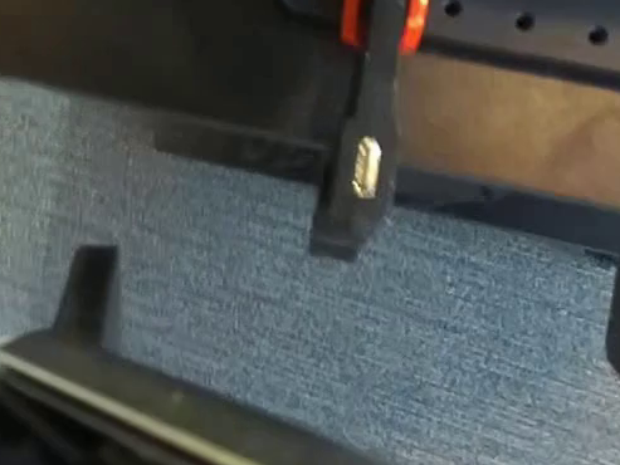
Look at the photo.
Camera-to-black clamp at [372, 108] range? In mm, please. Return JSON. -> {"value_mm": 325}
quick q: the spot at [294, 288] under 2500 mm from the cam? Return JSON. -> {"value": true}
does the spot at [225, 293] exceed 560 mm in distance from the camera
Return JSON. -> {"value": true}
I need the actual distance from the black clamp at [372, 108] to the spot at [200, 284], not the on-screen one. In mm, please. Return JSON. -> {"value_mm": 877}
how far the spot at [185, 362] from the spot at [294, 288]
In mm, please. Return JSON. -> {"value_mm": 168}
